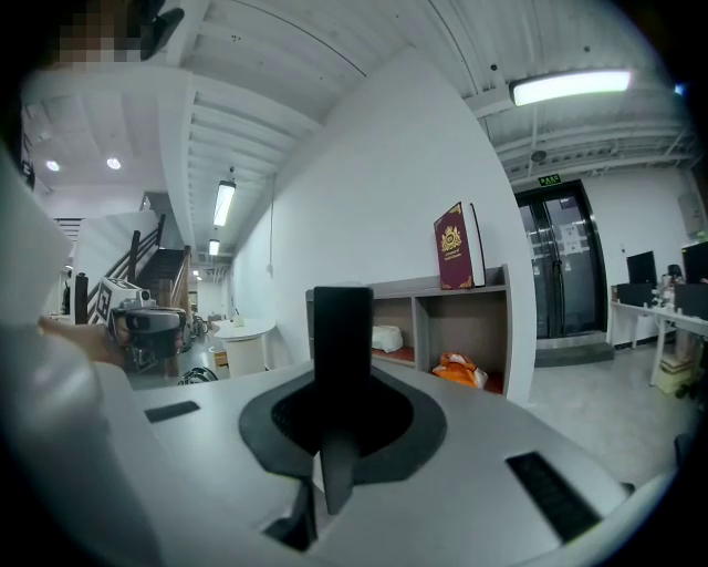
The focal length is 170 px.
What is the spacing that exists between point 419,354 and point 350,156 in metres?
1.087

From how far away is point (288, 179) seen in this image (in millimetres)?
1545

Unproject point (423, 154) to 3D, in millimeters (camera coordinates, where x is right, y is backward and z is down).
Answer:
(299, -577, -520)

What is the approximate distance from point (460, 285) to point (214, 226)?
4105mm

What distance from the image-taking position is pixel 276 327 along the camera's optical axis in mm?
1596

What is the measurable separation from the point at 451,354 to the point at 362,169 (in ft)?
3.087

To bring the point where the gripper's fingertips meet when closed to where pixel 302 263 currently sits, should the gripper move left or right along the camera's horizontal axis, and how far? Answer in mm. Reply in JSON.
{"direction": "left", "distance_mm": 364}

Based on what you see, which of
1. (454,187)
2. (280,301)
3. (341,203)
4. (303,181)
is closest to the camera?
(454,187)

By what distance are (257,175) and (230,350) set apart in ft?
6.964

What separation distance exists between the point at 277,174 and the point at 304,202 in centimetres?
110.8

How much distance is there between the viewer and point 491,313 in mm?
420

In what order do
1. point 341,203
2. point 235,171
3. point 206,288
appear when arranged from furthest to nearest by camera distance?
point 206,288 → point 235,171 → point 341,203

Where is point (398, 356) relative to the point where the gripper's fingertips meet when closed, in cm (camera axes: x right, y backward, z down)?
(16.9, -43.0, 21.8)

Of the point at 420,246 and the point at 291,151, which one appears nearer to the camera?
the point at 420,246

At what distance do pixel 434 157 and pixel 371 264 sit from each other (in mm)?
531

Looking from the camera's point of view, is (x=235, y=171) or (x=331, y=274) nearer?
(x=331, y=274)

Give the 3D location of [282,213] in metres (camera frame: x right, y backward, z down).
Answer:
(-0.708, -1.567, -0.661)

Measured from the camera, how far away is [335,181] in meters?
0.974

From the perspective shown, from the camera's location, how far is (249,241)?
103.50 inches

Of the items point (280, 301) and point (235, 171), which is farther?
point (235, 171)

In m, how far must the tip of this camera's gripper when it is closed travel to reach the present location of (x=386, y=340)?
0.509

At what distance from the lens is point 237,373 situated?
3.264 ft

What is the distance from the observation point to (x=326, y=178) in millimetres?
1045

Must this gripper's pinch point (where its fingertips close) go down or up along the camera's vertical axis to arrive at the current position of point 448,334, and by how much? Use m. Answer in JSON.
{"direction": "down", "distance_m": 0.144}

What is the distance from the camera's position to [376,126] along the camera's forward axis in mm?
745

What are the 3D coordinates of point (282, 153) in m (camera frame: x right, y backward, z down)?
(-0.817, -1.611, -1.466)

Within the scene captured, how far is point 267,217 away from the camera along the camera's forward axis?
1946 millimetres
